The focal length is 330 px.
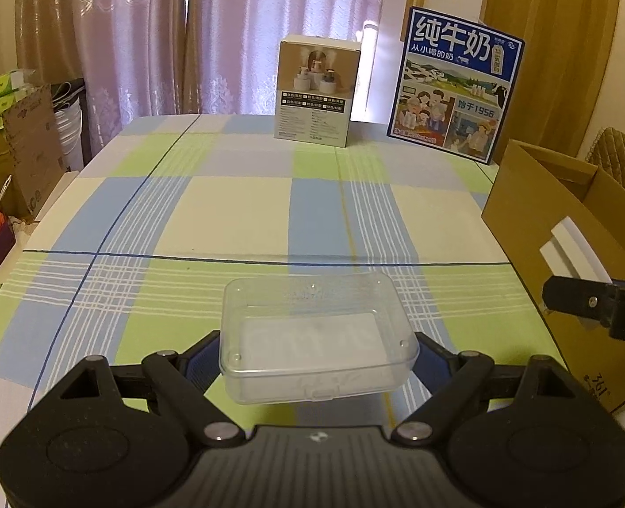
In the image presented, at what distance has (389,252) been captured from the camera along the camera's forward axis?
1.174 ft

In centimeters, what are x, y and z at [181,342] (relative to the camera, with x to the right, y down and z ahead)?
(-10.7, 7.2, 24.7)

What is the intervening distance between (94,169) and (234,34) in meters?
1.075

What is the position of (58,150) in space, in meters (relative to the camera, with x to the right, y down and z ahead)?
(-1.024, -0.417, 0.984)

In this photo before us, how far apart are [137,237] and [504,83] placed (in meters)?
0.647

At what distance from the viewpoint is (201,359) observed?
0.112m

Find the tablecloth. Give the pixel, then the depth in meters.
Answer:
(236,213), 0.385 meters

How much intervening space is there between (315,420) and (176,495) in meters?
0.188

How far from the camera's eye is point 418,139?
613 mm

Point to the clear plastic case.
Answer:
[318, 340]

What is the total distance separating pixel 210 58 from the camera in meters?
1.192

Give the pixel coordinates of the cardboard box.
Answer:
[590,240]

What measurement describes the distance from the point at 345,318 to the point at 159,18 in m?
1.499

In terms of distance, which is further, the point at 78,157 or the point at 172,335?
the point at 78,157

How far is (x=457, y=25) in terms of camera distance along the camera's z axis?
44.4cm

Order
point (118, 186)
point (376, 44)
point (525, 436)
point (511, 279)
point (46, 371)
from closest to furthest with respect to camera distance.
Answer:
1. point (525, 436)
2. point (46, 371)
3. point (511, 279)
4. point (118, 186)
5. point (376, 44)

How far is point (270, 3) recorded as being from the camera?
1089mm

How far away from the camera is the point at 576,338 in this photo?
0.237 metres

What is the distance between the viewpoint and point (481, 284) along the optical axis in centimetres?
33.1

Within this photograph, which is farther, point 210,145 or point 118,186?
point 210,145
